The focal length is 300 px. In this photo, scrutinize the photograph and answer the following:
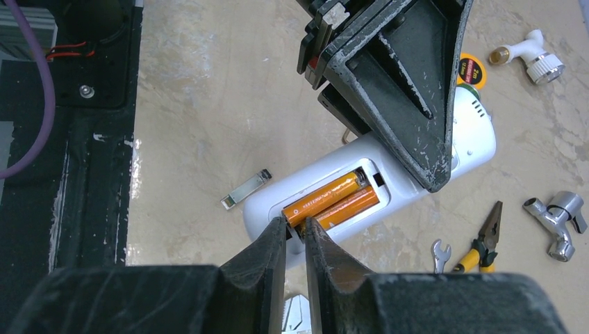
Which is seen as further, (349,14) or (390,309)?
(349,14)

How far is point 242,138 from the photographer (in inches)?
13.44

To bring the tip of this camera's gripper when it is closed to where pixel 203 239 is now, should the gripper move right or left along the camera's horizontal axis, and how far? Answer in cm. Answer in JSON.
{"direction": "left", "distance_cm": 9.8}

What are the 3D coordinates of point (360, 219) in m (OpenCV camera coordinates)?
(0.031, 0.024, 0.153)

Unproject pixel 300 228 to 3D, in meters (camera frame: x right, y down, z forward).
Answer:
(0.000, 0.029, 0.153)

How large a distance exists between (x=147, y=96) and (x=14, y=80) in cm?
12.6

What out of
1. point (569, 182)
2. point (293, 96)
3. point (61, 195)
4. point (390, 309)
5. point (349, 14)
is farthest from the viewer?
point (569, 182)

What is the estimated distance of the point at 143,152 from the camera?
1.034ft

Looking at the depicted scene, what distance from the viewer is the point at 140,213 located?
30.2 centimetres

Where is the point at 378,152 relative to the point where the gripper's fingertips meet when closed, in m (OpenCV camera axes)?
(0.042, -0.035, 0.004)

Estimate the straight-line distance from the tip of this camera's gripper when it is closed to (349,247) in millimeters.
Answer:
209

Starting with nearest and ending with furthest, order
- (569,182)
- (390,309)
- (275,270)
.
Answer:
(390,309) < (275,270) < (569,182)

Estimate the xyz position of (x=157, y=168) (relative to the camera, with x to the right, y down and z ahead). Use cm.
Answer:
(-15.0, -0.2, 31.5)

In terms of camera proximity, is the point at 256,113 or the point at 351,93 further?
the point at 256,113

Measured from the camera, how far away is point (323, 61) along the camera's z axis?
12.9 centimetres

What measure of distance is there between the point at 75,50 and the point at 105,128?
0.091 metres

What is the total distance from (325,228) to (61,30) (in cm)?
35.4

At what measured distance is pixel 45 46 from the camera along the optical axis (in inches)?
12.47

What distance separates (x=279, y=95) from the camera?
14.29 inches

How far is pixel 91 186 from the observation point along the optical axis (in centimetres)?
29.9

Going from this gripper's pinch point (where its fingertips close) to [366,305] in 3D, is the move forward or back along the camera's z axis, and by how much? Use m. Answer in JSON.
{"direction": "back", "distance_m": 0.113}

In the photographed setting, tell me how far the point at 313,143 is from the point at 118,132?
21.3 cm

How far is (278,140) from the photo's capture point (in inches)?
13.78

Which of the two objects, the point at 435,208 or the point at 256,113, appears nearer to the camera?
the point at 256,113

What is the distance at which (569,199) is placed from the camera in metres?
0.392

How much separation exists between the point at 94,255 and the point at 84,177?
0.255 ft

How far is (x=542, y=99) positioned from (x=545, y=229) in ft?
0.658
